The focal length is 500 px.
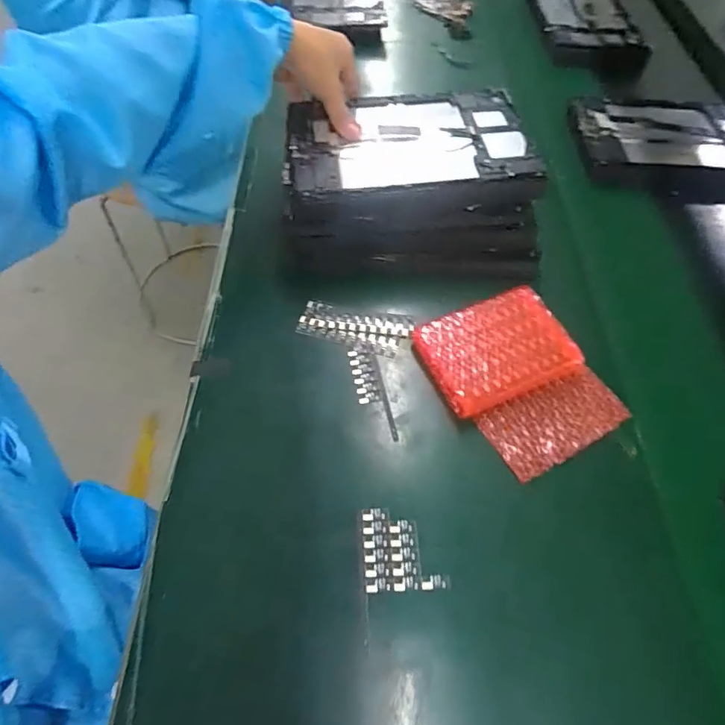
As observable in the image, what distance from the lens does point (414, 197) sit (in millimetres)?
459

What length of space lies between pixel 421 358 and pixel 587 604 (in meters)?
0.250

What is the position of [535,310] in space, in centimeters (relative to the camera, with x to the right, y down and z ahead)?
(15.7, -4.7, 45.5)

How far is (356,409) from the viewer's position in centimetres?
43.3

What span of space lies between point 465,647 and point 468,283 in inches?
13.09

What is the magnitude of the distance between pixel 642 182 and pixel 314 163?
1.368 feet

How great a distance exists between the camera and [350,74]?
50.1cm

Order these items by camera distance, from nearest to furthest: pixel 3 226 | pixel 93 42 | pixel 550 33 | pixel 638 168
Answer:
pixel 3 226, pixel 93 42, pixel 638 168, pixel 550 33

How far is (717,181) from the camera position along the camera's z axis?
0.597m

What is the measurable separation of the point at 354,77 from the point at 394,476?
1.301ft

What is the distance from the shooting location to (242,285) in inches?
20.66

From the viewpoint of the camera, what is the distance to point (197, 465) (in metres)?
0.407

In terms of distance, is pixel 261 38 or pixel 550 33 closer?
pixel 261 38

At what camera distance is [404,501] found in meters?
0.393

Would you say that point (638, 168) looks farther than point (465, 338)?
Yes

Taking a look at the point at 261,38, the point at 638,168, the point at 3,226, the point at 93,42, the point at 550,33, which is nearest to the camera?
the point at 3,226

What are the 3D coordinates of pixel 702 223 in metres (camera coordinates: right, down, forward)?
(0.415, -0.169, 0.608)

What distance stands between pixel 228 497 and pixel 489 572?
23.7 centimetres

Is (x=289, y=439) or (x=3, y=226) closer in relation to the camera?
(x=3, y=226)

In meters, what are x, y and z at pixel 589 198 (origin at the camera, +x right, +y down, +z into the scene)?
(0.284, -0.204, 0.624)

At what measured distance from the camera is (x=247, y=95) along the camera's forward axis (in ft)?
1.384

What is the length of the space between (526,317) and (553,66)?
541 mm

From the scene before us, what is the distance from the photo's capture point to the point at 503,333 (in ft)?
1.462
